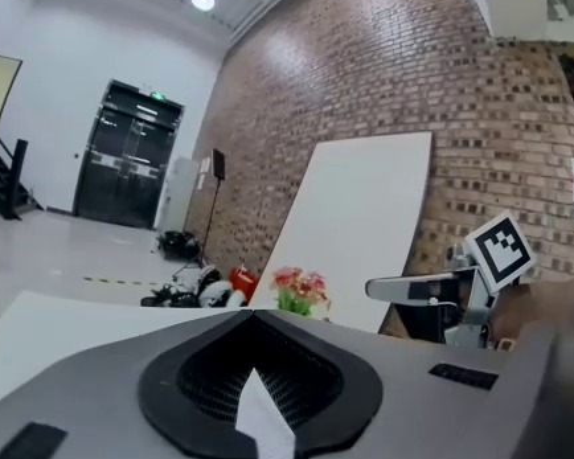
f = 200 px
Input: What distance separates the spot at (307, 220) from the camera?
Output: Estimated at 142.9 centimeters.
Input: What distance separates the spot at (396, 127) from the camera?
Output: Estimated at 122.9 centimeters.
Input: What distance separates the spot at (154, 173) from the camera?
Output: Estimated at 406.8 centimeters.
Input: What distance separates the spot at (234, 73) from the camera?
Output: Estimated at 347.5 centimeters.
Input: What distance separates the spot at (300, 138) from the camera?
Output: Estimated at 186.4 centimeters.
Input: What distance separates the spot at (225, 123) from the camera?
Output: Estimated at 327.1 centimeters.
